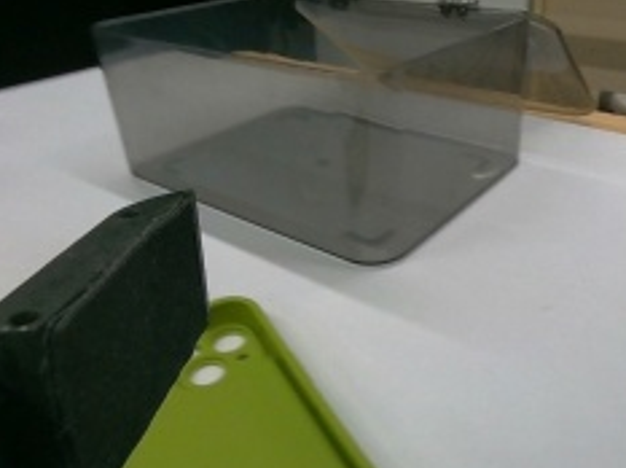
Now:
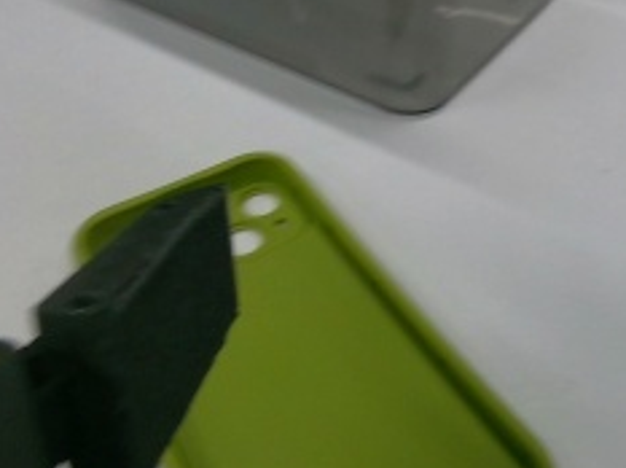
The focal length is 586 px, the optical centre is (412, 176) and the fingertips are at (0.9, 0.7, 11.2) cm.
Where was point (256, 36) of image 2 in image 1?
[250, 204]
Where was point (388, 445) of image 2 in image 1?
out of view
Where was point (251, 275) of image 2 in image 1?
[208, 403]
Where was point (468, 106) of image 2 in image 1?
[429, 256]
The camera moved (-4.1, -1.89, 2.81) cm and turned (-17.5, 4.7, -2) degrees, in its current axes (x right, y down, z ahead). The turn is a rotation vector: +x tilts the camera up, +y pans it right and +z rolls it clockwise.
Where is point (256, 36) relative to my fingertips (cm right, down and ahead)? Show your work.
Same point in image 1: (250, 204)
Lens distortion: small
Corrected for the turn = (250, 204) rotated by (17.5, -4.7, 2) degrees = (192, 13)
Shift in x = 192 − 256 = -64 px
Pixels from centre = 192 − 412 = -220 px
Depth = (focal length × move right − pixels from centre × move ahead) ÷ shift = (586 × (-4.1) − (-220) × 2.81) ÷ (-64) = (-2402.6 − (-618.2)) ÷ (-64) = -1784.4 ÷ (-64) = 27.9 cm
Right of the camera = (x − centre x) × depth ÷ focal length = (256 − 412) × 27.9 ÷ 586 = -7.4 cm
Down from the camera = (y − centre y) × depth ÷ focal length = (36 − 176) × 27.9 ÷ 586 = -6.7 cm
From the fingertips = (right, down, depth) − fingertips = (-7.4, -6.7, 27.9) − (0.9, 0.7, 11.2) = (-8.3, -7.4, 16.7) cm
If I closed now, would that point be between the fingertips? no
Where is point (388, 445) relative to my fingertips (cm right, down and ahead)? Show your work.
Same point in image 1: out of view, so can't triangulate
Estimated depth ≈ 15.2 cm
Right of the camera = (x − centre x) × depth ÷ focal length = (388 − 412) × 15.2 ÷ 586 = -0.6 cm
Down from the camera = (y − centre y) × depth ÷ focal length = (445 − 176) × 15.2 ÷ 586 = 7.0 cm
From the fingertips = (right, down, depth) − fingertips = (-0.6, 7.0, 15.2) − (0.9, 0.7, 11.2) = (-1.5, 6.3, 4.0) cm
If I closed now, would that point be between the fingertips? no
